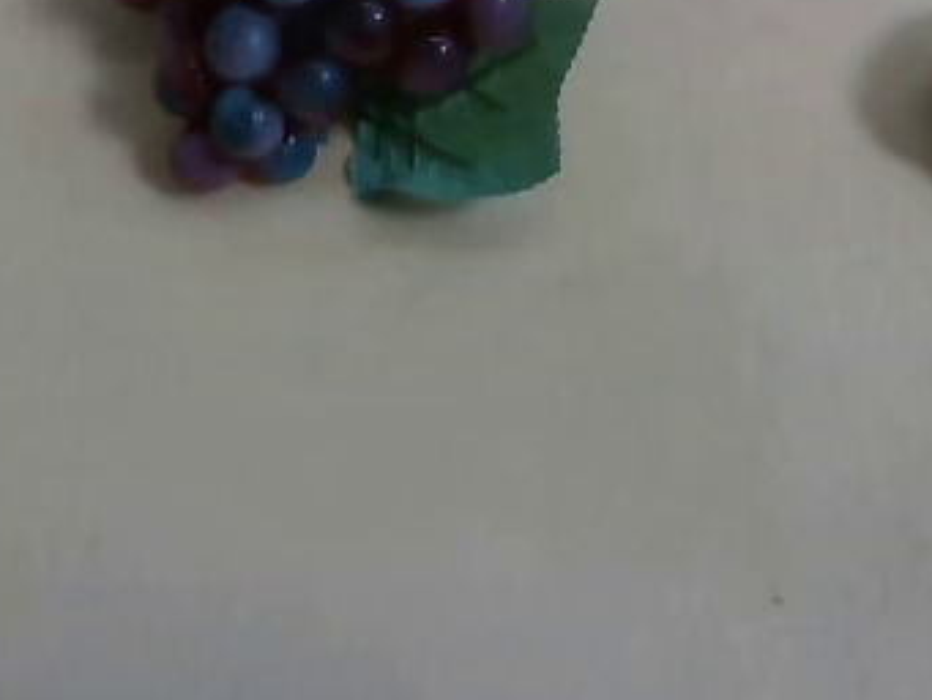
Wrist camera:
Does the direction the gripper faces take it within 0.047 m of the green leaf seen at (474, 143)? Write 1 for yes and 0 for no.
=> 0
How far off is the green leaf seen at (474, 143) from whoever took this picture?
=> about 0.415 m
